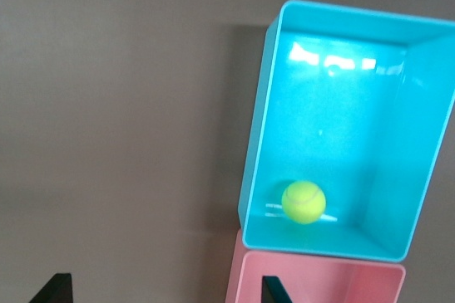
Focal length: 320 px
the tennis ball at pixel (x=304, y=197) - width = 6.3 centimetres.
the blue bin at pixel (x=353, y=101) range from camera = 50.2 centimetres.
nearest pick (the tennis ball at pixel (x=304, y=197), the pink bin at pixel (x=352, y=292)) = The tennis ball.
